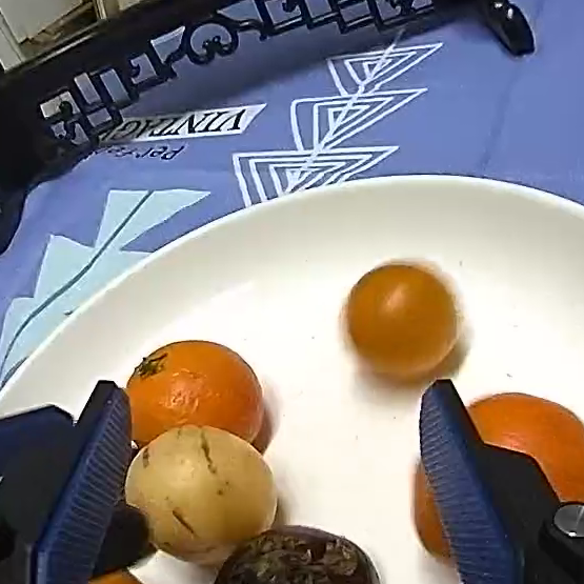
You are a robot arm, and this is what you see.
Question: Moving the tan round fruit at (x=199, y=496) which way, left or right, would make it less off-centre in the picture?
Answer: Right

Question: If the small orange fruit at (x=401, y=321) should be pushed away from the tan round fruit at (x=199, y=496), do the fingers go on its right or left side in the camera image?
Answer: Left

Question: If the image were displayed upside down on a monitor, which of the tan round fruit at (x=199, y=496) or the small orange fruit at (x=401, y=321) would a viewer see further down the screen?
Answer: The small orange fruit

